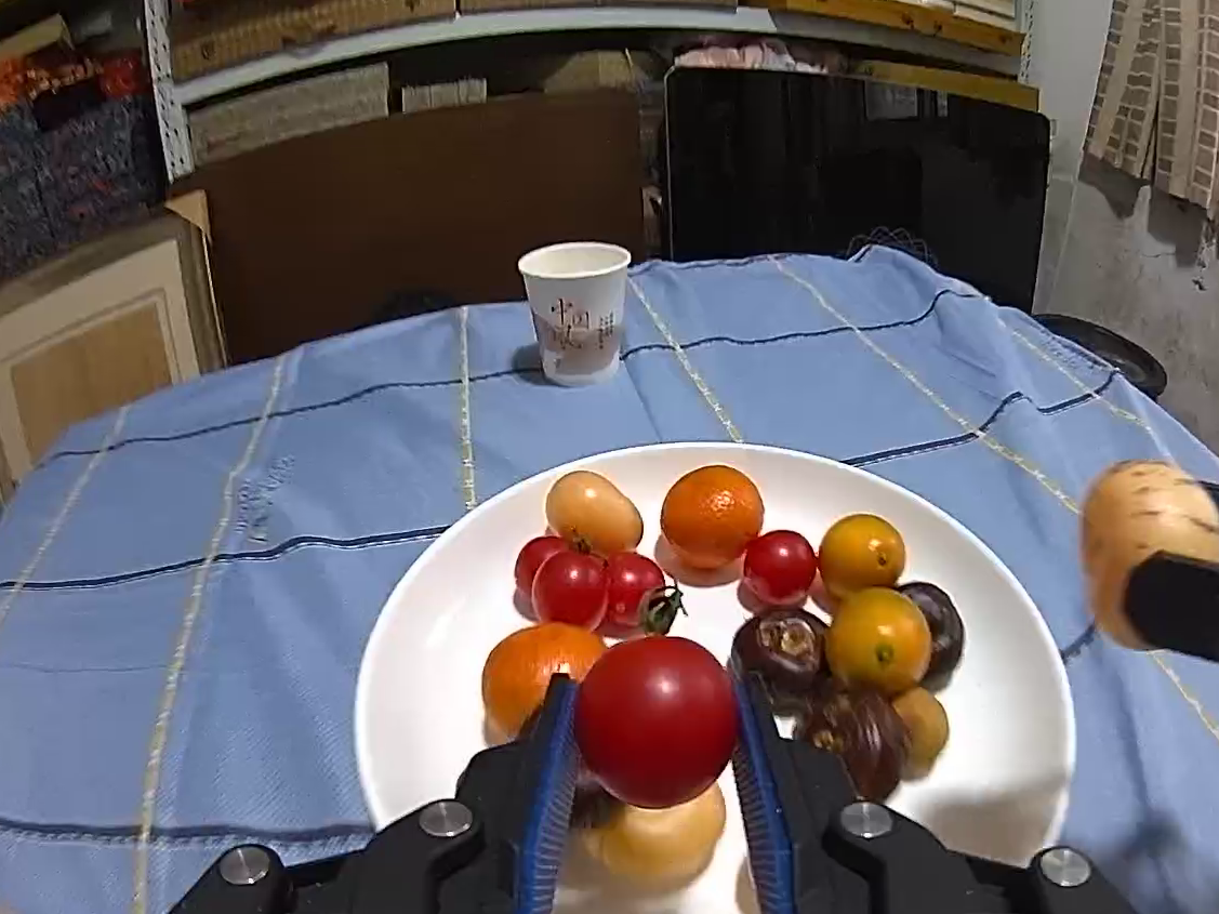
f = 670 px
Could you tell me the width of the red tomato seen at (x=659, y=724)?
About 1.1 in
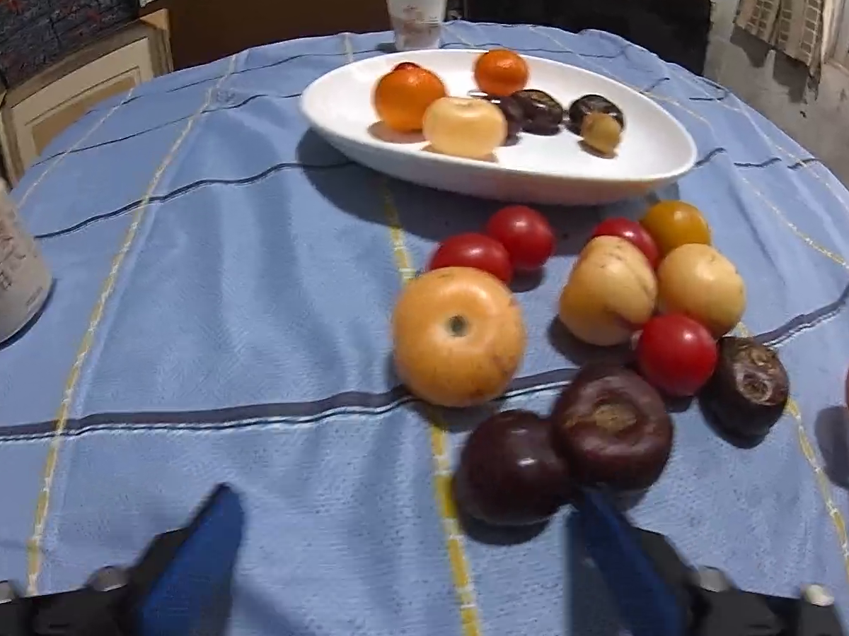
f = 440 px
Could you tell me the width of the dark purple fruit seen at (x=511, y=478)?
About 1.2 in
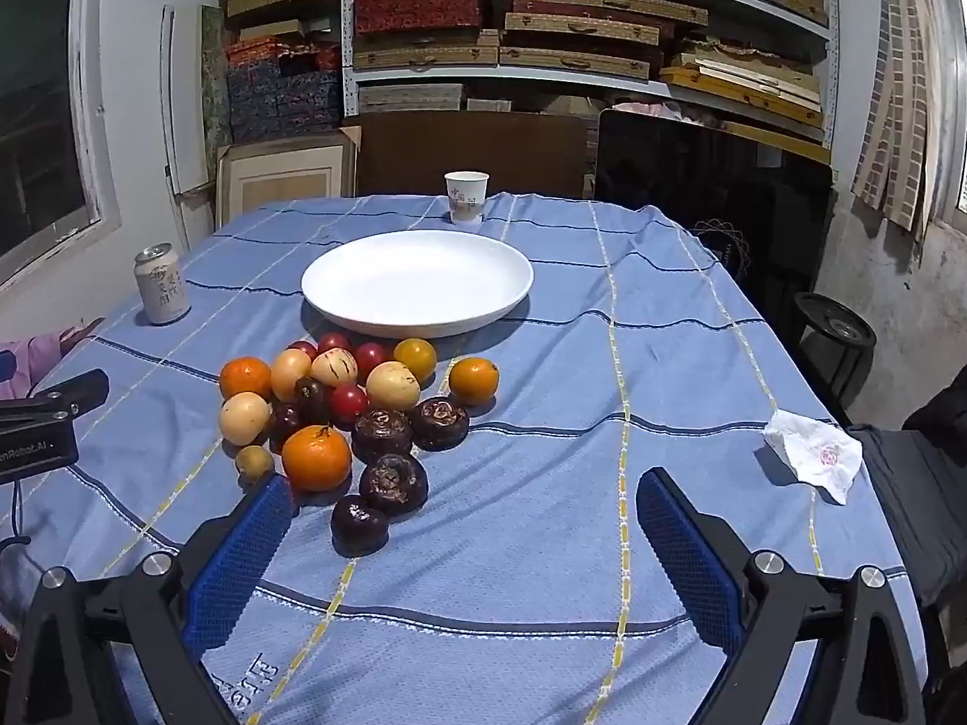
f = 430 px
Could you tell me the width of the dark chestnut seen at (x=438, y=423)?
About 1.6 in
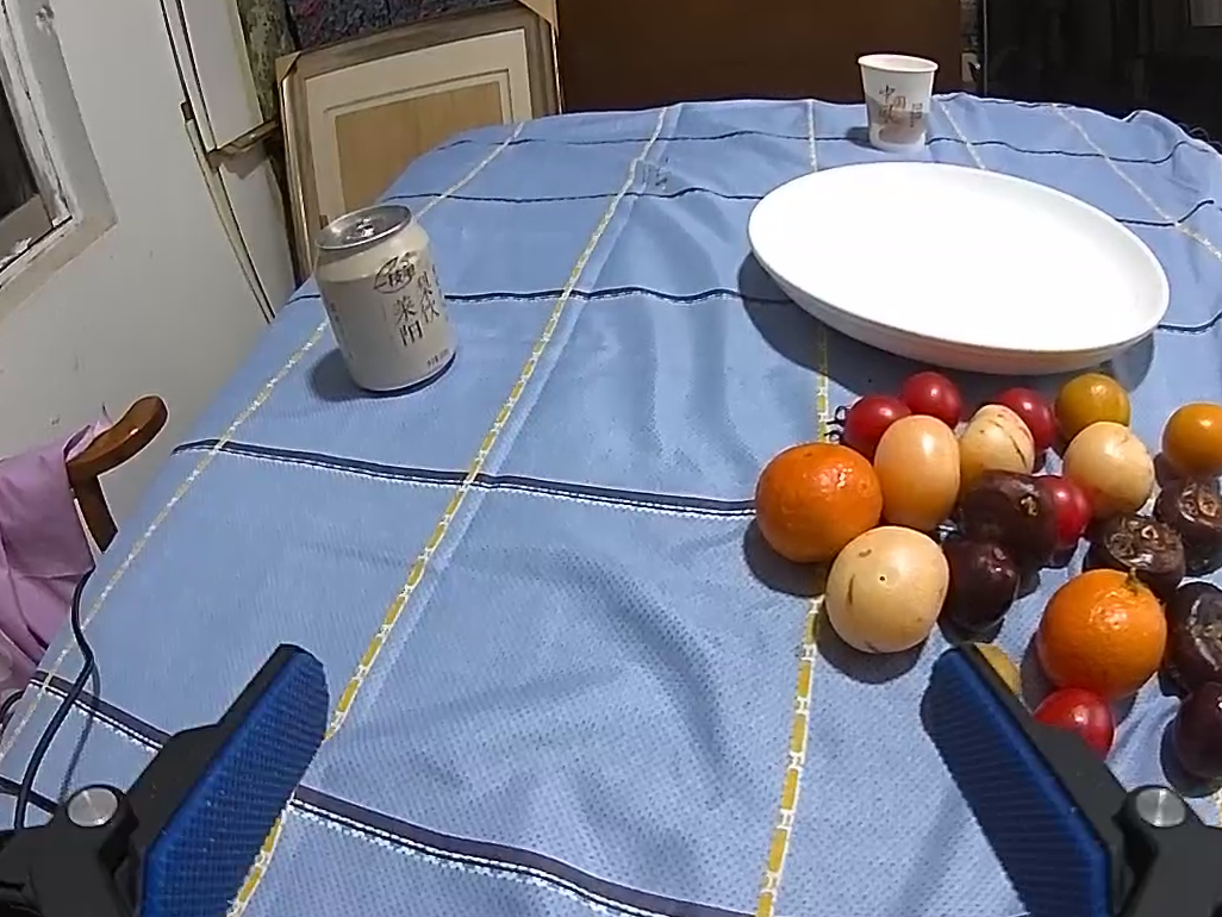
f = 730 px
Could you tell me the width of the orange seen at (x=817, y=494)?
About 1.8 in
